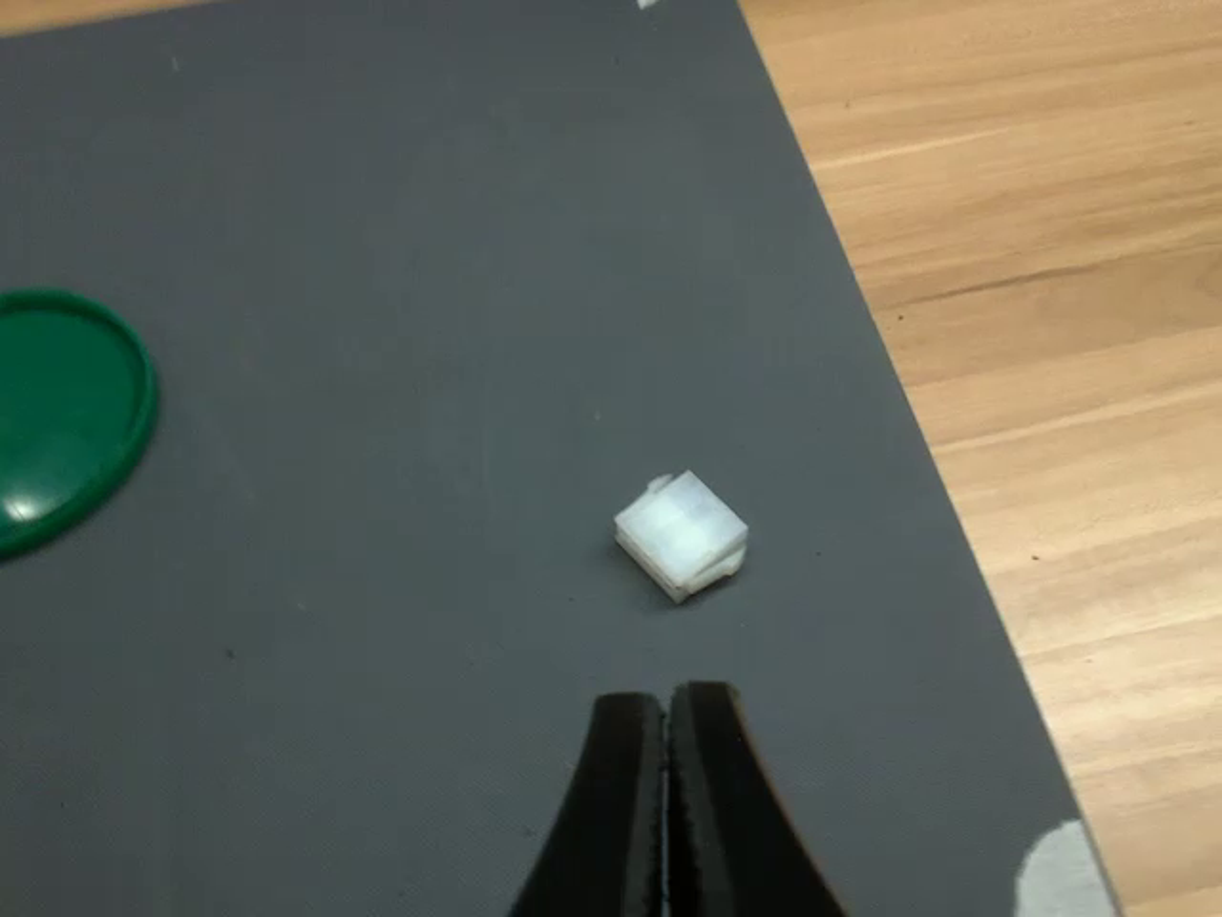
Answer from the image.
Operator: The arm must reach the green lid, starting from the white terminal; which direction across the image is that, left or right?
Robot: left
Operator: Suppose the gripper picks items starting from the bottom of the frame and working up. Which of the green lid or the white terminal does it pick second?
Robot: the green lid
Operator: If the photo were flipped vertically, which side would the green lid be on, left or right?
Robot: left
